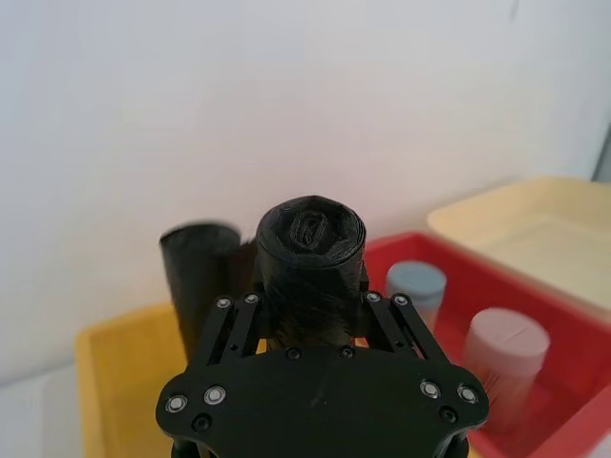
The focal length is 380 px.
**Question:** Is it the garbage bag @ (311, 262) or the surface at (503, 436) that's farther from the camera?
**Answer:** Of the garbage bag @ (311, 262) and the surface at (503, 436), the more distant from the viewpoint is the surface at (503, 436).

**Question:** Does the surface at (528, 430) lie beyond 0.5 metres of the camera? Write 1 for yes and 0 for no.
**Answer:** 0

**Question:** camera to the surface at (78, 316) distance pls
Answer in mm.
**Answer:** The surface at (78, 316) appears at a camera distance of 336 millimetres.

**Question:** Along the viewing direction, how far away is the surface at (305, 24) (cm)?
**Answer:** The range from the camera to the surface at (305, 24) is 33.1 centimetres.

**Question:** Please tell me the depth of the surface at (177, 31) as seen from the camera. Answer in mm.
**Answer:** The depth of the surface at (177, 31) is 283 millimetres.

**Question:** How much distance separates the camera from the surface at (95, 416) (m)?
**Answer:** Measured from the camera, the surface at (95, 416) is 0.226 metres away.

